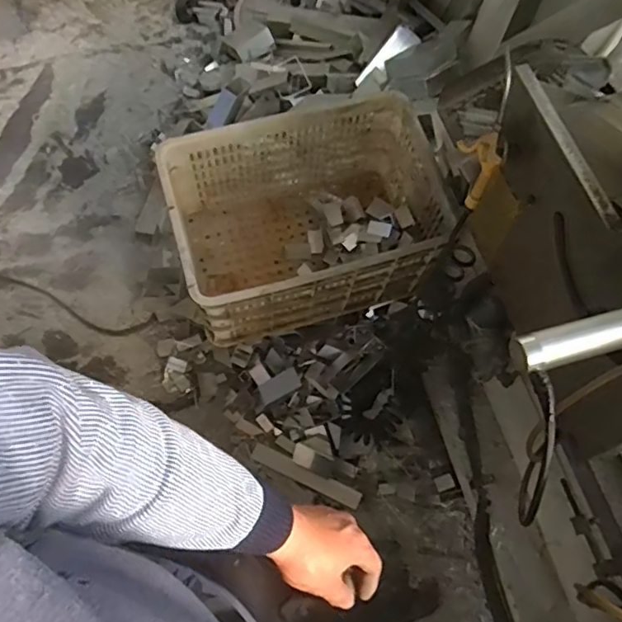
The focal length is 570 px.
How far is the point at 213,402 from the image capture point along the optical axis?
4.499ft

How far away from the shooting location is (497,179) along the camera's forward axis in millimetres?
814

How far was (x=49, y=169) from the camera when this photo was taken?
1.618 metres

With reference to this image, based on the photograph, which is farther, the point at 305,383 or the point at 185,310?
the point at 185,310

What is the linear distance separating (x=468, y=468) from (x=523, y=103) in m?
0.752

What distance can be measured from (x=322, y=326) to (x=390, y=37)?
0.822 m

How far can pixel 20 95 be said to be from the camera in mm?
1719

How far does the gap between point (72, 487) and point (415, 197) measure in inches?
39.24

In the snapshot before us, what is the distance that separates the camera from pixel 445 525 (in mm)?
1243

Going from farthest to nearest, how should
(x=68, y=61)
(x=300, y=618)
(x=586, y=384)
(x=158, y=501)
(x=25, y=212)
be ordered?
1. (x=68, y=61)
2. (x=25, y=212)
3. (x=300, y=618)
4. (x=586, y=384)
5. (x=158, y=501)

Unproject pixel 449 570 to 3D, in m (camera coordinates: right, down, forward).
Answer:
(0.294, 0.552, 1.222)

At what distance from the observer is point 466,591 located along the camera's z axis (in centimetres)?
120.9

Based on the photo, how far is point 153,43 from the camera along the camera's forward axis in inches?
71.27

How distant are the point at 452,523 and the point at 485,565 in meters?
0.122

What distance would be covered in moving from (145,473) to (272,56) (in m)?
1.522

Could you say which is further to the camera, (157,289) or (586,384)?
(157,289)

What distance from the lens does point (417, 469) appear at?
1.283 m

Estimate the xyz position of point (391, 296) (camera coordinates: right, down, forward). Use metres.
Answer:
(0.170, -0.031, 1.216)

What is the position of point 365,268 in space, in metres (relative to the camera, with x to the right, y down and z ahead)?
(0.097, -0.076, 1.027)

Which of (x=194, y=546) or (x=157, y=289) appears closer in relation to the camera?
(x=194, y=546)

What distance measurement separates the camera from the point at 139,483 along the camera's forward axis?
0.381 m

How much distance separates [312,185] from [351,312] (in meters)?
0.305

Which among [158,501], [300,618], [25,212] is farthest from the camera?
[25,212]
